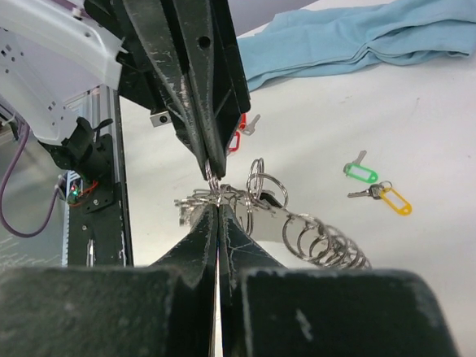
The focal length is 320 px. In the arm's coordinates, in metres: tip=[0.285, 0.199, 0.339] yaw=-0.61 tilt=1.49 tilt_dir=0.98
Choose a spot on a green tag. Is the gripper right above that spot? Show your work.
Green tag: pixel (355, 171)
Spot straight below the gripper: (293, 323)
Offset right in the picture ≈ 0.126 m
Offset up in the picture ≈ 0.214 m
Picture right, in the arm's axes = (cos(yaw), sin(yaw)) = (cos(-0.61), sin(-0.61)) = (0.820, -0.573)
Picture up, in the arm's axes = (-sin(yaw), cos(yaw)) = (0.573, 0.820)
Move = offset right × picture right + offset up × picture up = 0.126 × (0.820, -0.573) + 0.214 × (0.573, 0.820) = (0.226, 0.103) m
Target = tip + move = (0.285, 0.199) + (0.226, 0.103) = (0.511, 0.302) m
Distance to move = √(0.226² + 0.103²) = 0.248 m
Lined up (within 0.02 m)? 0.248 ≥ 0.02, so no
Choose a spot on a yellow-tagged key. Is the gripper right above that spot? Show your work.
Yellow-tagged key: pixel (390, 195)
Spot straight below the gripper: (293, 323)
Offset right in the picture ≈ 0.163 m
Offset up in the picture ≈ 0.164 m
Picture right, in the arm's axes = (cos(yaw), sin(yaw)) = (cos(-0.61), sin(-0.61)) = (0.820, -0.573)
Picture up, in the arm's axes = (-sin(yaw), cos(yaw)) = (0.573, 0.820)
Move = offset right × picture right + offset up × picture up = 0.163 × (0.820, -0.573) + 0.164 × (0.573, 0.820) = (0.228, 0.041) m
Target = tip + move = (0.285, 0.199) + (0.228, 0.041) = (0.513, 0.240) m
Distance to move = √(0.228² + 0.041²) = 0.232 m
Lined up (within 0.02 m)? 0.232 ≥ 0.02, so no
